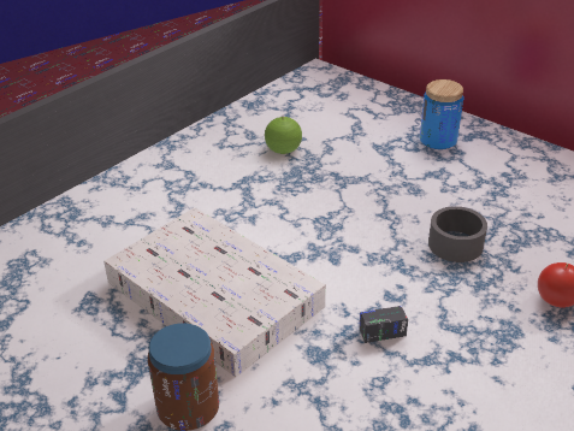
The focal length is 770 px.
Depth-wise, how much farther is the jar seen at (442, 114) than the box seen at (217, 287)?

Around 34.2 cm.

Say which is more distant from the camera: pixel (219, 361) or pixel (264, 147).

Pixel (264, 147).

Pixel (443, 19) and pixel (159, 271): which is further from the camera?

Pixel (443, 19).

